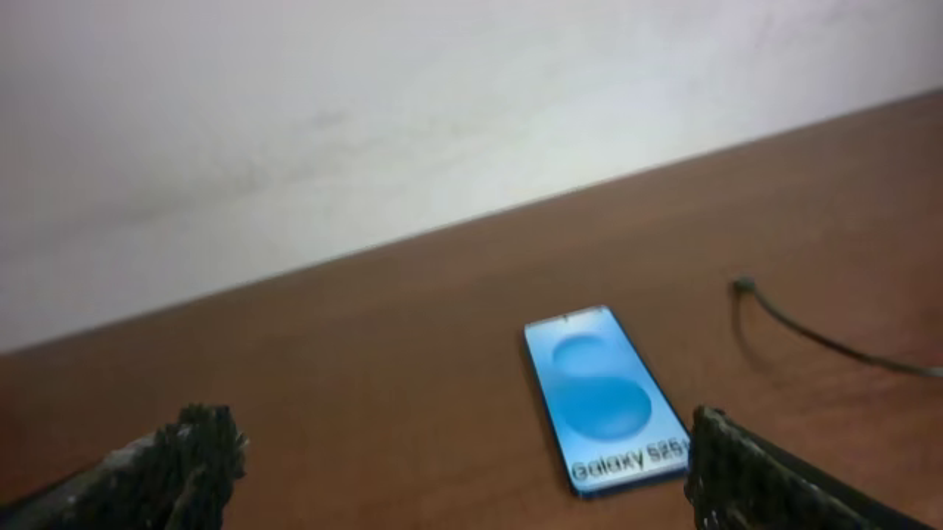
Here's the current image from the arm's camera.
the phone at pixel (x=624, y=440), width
approx. 2.9 inches

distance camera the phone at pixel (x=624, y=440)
approx. 11.2 inches

